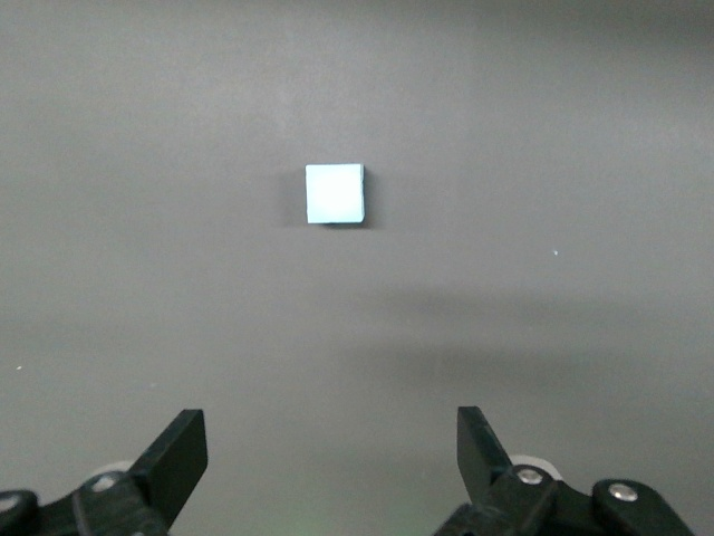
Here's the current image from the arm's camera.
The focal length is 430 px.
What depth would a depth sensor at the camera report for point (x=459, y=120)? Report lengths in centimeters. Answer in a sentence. The z-distance from the camera to point (x=459, y=120) is 49.5 cm.
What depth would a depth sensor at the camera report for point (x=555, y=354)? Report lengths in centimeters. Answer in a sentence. The z-distance from the camera to point (x=555, y=354) is 54.9 cm.
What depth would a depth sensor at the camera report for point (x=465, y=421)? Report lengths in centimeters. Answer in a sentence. The z-distance from the camera to point (x=465, y=421) is 14.1 cm.
